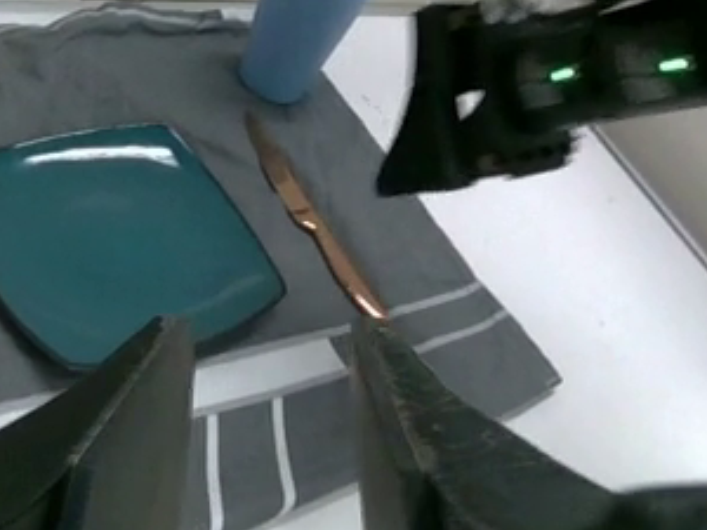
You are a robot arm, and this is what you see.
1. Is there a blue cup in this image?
yes
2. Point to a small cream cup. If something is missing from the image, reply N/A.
N/A
